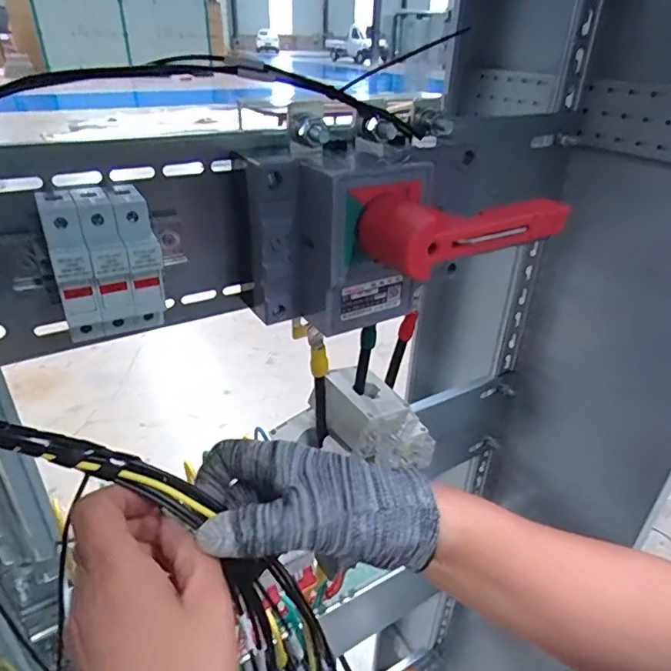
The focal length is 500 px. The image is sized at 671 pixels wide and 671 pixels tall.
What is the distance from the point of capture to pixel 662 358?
0.57 metres

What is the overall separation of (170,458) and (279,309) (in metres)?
1.92

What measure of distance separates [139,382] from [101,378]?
151 millimetres

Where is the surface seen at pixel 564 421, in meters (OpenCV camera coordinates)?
(0.295, 0.111, 0.650)

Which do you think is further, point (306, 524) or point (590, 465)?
point (590, 465)

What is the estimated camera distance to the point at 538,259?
56.3 cm

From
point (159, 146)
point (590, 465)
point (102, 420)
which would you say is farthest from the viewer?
point (102, 420)

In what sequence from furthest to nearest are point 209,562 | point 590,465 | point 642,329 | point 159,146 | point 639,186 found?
point 590,465
point 642,329
point 639,186
point 159,146
point 209,562

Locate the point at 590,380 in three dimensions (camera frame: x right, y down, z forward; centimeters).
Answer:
(31.3, 5.5, 61.9)

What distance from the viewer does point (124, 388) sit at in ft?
6.94

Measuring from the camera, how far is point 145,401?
2130 millimetres

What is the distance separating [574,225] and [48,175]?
47.5 cm

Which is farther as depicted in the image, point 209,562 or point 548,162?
point 548,162

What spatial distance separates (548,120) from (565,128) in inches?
0.79

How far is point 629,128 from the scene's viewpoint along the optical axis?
0.45 meters

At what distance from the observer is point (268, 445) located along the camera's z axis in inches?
11.60

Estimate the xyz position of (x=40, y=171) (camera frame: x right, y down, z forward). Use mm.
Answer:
(-167, -93, 285)

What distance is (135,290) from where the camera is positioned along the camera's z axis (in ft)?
0.92

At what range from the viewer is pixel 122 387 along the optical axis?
2117mm

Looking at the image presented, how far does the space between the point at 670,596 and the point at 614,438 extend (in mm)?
372

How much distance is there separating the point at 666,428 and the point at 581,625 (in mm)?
415

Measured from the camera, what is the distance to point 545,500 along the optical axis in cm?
69.0

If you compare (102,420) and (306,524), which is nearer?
(306,524)
